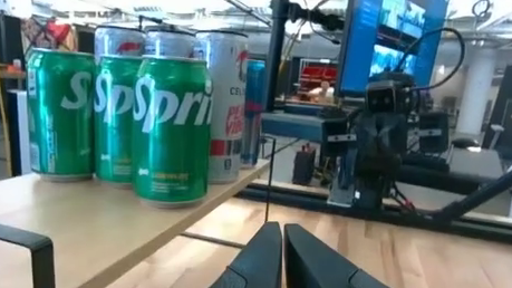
Operator: If the robot grabbed the green can seen at 173,86 when it meant to grab the blue-tabbed can seen at 254,103, did it err to the left or right?
Robot: Left.
Operator: If a scanner moves across this frame right to left, which of the blue-tabbed can seen at 254,103 or the green can seen at 173,86 gets scanned earlier?
Robot: The blue-tabbed can.
Operator: Dragging both straight at the camera, does the green can seen at 173,86 reach it after the blue-tabbed can seen at 254,103?
Robot: No.
